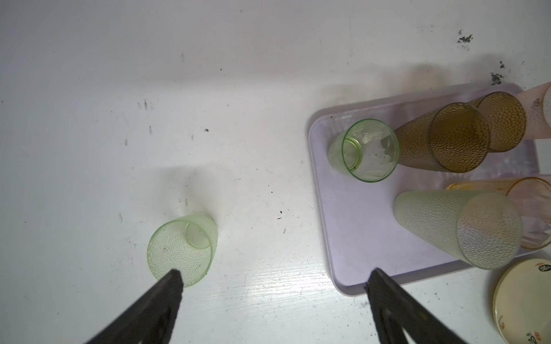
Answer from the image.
What is the depth value of the spot at [379, 134] (millimeters)?
Approx. 253 mm
what depth is the spot at [333, 186] at
I need it in millimeters.
Approx. 311 mm
Say the depth of the spot at [156, 87]. I need it in millimeters.
Approx. 297 mm
